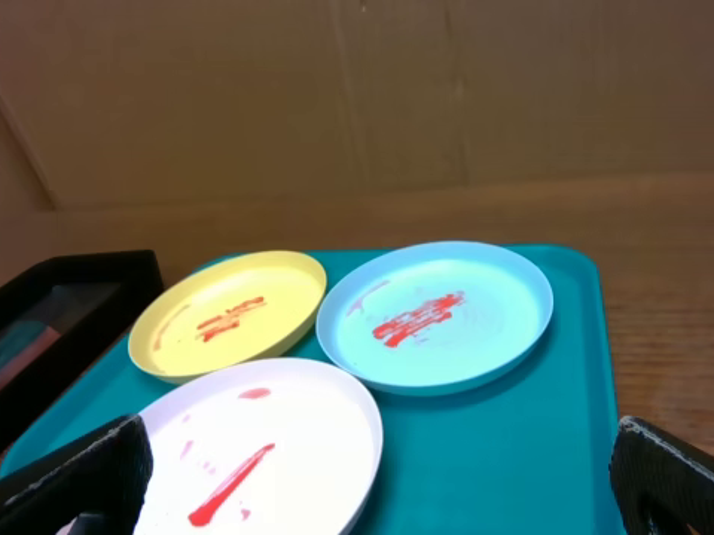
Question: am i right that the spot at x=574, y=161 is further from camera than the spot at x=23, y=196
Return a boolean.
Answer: false

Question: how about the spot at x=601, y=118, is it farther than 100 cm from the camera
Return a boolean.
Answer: false

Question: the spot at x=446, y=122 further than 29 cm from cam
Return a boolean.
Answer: true

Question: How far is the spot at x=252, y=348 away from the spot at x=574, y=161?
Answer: 41.5 cm

